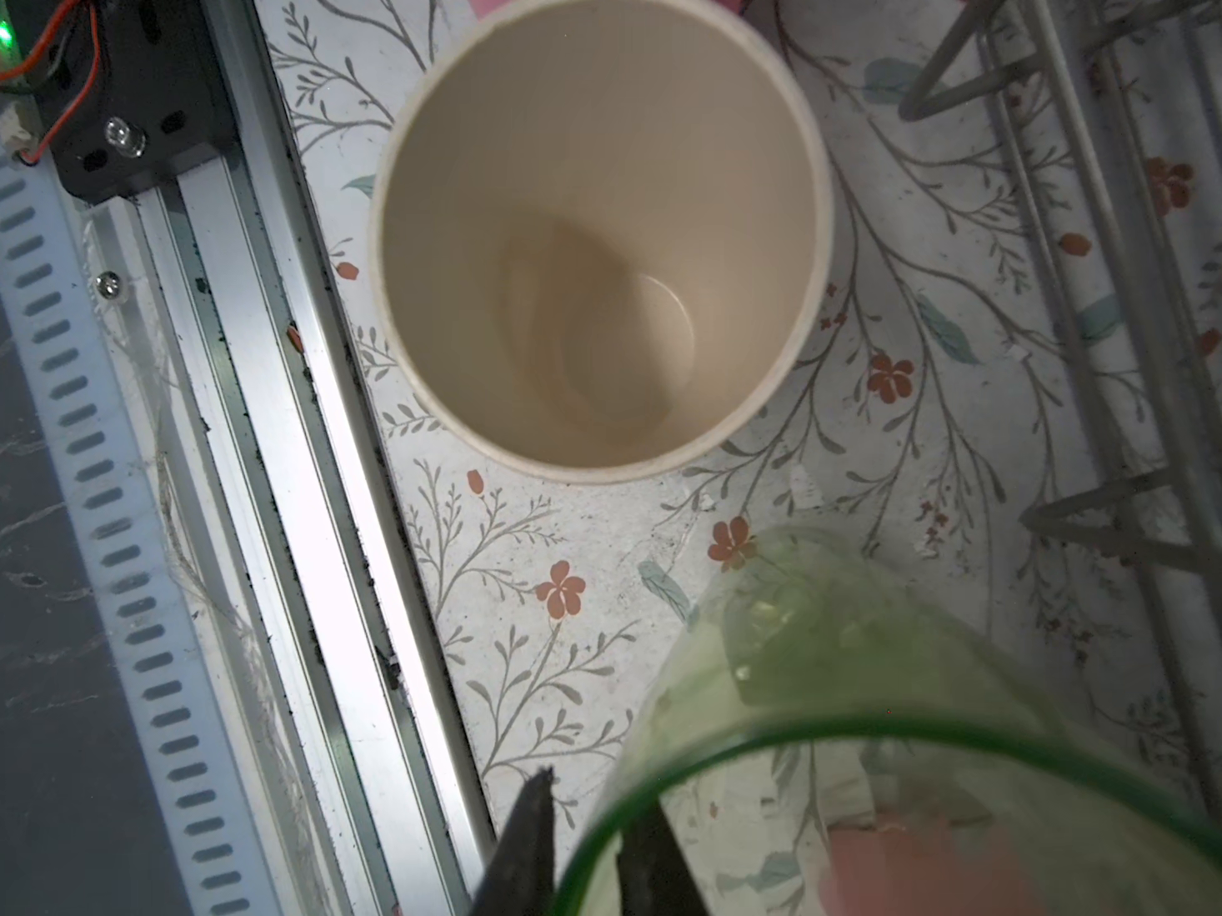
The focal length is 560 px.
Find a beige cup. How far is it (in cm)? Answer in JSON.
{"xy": [596, 262], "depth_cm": 18.2}
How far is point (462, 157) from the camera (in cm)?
11.1
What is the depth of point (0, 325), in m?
0.227
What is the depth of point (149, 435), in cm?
22.2
